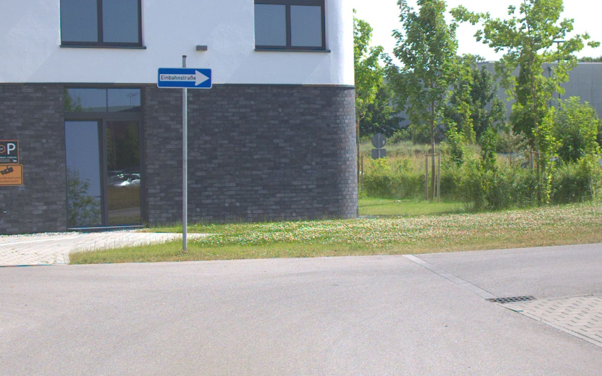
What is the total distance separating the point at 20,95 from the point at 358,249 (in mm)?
8730

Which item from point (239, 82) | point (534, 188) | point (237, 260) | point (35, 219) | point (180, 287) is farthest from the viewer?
point (534, 188)

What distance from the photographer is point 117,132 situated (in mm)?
26702

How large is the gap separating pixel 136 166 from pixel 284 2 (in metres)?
4.64

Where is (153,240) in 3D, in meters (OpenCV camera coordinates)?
(-2.60, 0.92, 23.75)

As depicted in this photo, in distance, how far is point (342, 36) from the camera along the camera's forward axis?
28.6 m

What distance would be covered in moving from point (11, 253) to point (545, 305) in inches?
384

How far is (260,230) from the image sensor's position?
80.5 feet

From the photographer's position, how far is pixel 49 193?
25.9 metres

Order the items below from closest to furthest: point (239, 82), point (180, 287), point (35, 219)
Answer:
point (180, 287), point (35, 219), point (239, 82)

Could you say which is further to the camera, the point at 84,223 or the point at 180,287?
the point at 84,223

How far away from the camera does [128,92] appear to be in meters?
27.1

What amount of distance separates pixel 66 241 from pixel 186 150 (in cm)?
414

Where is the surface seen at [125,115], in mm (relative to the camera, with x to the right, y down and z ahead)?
(-3493, -1442, 26723)

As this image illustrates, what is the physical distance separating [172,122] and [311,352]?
1685 cm

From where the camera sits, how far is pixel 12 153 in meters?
25.7

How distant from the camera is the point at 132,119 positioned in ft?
87.9

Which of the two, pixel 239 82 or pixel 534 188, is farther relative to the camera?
pixel 534 188

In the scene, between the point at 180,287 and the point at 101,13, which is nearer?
the point at 180,287

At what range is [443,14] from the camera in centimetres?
3761

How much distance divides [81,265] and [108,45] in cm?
877

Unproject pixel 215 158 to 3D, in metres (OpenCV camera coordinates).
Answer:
(-1.74, -0.61, 27.36)

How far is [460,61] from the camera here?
3860 cm
